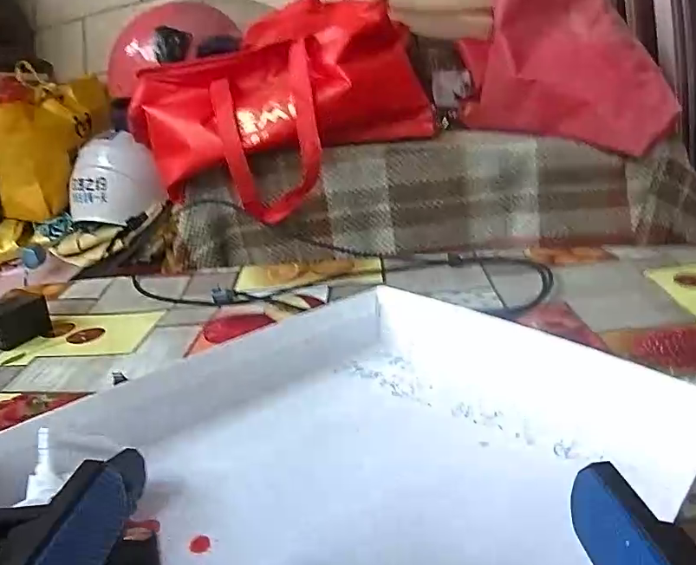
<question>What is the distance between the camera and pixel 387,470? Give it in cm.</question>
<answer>25.3 cm</answer>
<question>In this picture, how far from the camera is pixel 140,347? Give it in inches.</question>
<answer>17.0 in</answer>
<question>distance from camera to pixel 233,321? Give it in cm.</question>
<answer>46.8 cm</answer>
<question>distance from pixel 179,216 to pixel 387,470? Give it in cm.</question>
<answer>56.9 cm</answer>
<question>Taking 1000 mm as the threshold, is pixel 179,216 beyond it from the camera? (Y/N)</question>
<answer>N</answer>
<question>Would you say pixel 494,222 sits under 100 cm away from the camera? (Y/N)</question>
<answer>Y</answer>
